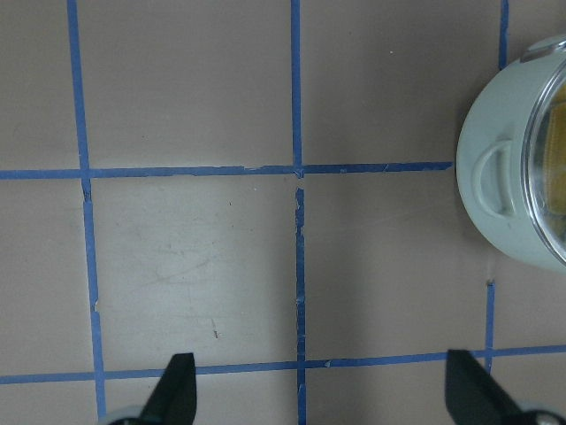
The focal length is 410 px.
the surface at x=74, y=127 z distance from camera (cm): 45
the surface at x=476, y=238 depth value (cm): 50
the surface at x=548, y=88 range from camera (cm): 35
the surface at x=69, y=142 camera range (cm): 45
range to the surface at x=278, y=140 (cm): 47
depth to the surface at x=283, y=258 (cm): 48
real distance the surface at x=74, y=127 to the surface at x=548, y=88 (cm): 47
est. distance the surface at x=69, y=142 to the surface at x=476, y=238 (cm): 48
